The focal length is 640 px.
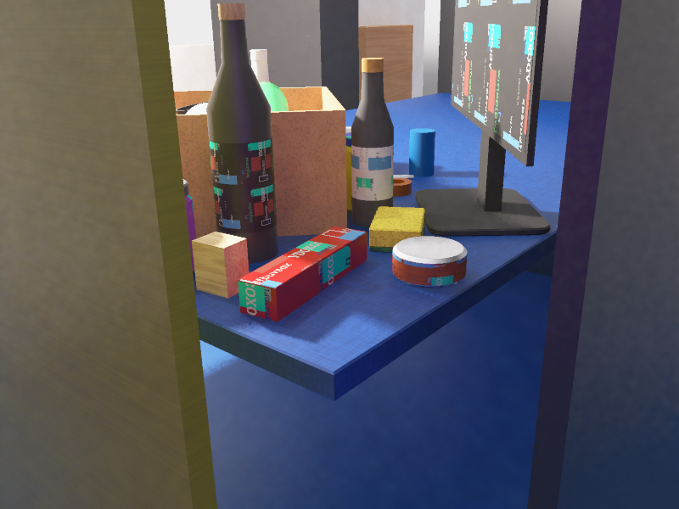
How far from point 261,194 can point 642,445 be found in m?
0.49

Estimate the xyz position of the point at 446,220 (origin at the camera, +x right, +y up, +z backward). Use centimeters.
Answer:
(15.2, 4.9, -91.6)

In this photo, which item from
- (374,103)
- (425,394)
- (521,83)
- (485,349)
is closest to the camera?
(521,83)

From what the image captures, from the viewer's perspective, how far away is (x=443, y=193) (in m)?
1.05

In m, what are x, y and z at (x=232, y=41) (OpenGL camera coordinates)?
(-0.121, 0.241, -0.725)

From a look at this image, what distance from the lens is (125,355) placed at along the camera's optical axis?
438 millimetres

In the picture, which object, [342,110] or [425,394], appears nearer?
[342,110]

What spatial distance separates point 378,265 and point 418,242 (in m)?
0.06

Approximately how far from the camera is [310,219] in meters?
0.89

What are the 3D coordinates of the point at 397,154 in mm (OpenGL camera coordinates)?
(126, 217, -1394)

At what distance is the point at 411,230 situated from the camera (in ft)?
2.66

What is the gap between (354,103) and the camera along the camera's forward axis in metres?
2.27

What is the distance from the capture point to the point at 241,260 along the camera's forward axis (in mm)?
707

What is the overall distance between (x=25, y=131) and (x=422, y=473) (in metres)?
1.15

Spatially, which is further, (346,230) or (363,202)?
(363,202)

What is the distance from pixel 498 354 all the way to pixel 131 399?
1531mm

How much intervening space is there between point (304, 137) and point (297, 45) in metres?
1.40

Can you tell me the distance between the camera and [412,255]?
71.3 centimetres

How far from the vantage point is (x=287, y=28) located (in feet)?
7.04

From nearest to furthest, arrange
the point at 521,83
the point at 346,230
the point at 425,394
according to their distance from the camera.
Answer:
the point at 521,83
the point at 346,230
the point at 425,394

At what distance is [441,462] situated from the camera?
55.31 inches

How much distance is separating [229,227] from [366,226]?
22.3 centimetres
